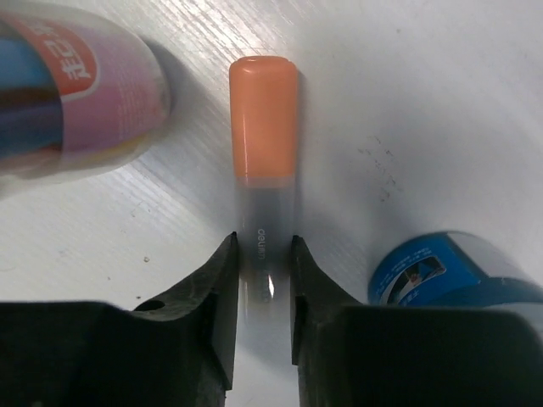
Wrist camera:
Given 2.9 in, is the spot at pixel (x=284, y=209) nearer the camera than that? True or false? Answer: false
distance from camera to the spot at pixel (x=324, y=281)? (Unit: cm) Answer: Close to 9 cm.
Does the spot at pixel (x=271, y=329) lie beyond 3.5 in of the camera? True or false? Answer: true
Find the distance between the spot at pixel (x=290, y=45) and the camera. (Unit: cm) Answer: I'd estimate 12 cm.
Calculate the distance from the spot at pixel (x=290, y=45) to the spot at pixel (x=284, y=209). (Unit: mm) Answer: Roughly 62 mm in a straight line.
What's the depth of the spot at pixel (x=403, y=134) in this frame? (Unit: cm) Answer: Estimated at 13 cm.
